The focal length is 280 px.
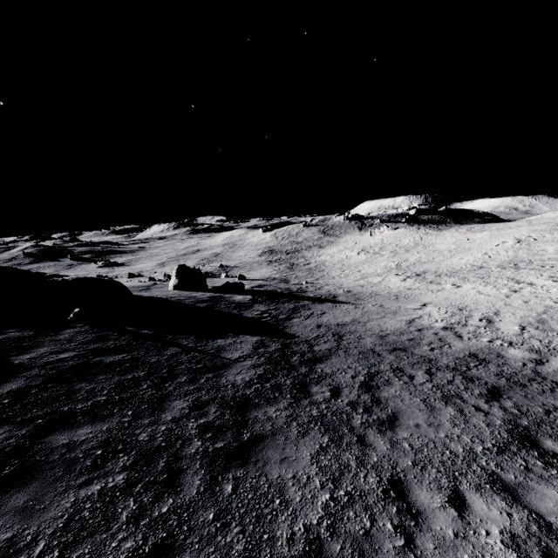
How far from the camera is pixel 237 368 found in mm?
9914

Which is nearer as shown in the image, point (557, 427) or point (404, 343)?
point (557, 427)

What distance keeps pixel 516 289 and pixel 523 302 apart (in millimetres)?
4404

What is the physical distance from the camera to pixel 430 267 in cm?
4138

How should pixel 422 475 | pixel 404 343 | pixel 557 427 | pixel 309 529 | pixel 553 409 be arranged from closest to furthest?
pixel 309 529, pixel 422 475, pixel 557 427, pixel 553 409, pixel 404 343

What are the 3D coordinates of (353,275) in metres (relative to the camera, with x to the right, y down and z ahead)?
(12.19, -0.64, 45.62)

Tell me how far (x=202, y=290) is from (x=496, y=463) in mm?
24572

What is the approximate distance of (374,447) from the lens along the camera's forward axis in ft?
20.9

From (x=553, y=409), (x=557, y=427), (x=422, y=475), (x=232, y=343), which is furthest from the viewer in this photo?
(x=232, y=343)

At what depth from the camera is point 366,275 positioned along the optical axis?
43125mm

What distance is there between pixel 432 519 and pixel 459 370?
746 centimetres

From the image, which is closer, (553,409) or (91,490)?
(91,490)

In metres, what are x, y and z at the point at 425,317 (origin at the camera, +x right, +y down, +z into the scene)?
(9.54, 2.52, 18.12)

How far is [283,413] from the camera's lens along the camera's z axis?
7414mm

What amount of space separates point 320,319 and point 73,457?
45.3 ft

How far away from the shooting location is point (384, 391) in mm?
9023

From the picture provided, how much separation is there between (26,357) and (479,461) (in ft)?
42.2

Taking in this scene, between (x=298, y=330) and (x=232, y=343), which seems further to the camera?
(x=298, y=330)

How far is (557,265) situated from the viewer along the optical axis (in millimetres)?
26766

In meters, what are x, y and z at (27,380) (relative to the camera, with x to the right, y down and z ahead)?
(-6.85, 2.77, 7.60)

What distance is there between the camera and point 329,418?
7.35m

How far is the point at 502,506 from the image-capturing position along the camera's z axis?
4965mm

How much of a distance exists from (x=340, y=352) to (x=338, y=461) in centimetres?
648
